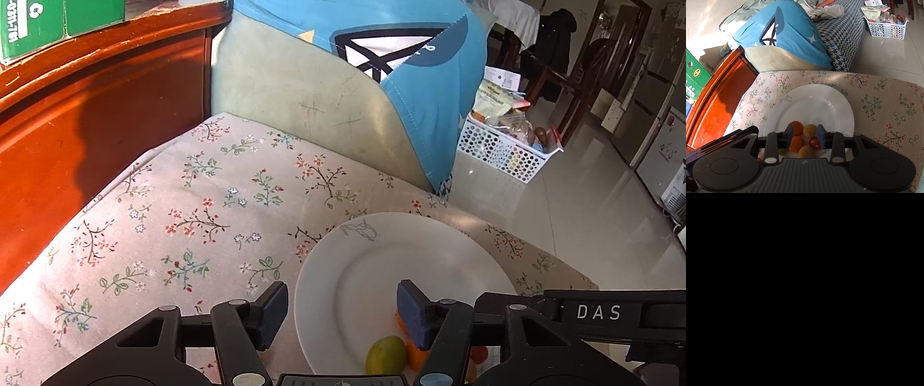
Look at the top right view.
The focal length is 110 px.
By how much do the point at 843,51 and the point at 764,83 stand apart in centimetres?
32.3

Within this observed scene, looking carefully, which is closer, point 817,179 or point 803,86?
point 817,179

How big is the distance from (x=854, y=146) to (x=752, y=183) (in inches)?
2.84

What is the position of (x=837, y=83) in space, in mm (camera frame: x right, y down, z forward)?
(76, -31, 260)

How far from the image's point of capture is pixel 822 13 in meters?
0.387

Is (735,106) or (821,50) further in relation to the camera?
(735,106)

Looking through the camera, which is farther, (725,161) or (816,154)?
(816,154)

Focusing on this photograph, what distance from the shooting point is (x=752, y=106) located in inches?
14.46

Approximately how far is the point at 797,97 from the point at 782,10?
0.216 m

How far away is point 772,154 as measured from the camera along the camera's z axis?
0.201 ft

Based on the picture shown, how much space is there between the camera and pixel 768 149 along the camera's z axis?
0.066 meters

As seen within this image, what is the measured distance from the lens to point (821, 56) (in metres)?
0.290

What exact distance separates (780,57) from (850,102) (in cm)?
24.6

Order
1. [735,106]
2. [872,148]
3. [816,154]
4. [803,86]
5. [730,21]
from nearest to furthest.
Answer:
[872,148]
[816,154]
[803,86]
[735,106]
[730,21]

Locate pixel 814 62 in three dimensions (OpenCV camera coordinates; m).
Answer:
(0.025, -0.091, 0.301)

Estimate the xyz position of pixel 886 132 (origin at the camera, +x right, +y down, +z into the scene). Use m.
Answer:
(0.144, 0.062, 0.158)

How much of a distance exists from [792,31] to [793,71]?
0.140 meters

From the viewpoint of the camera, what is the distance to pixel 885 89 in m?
0.198

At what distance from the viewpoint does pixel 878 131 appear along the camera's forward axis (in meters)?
0.166

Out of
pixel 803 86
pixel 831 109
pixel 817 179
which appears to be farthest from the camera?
pixel 803 86

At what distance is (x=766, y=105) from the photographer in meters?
0.331

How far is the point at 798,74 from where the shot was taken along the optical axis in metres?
0.336

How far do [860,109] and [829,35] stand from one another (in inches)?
11.44
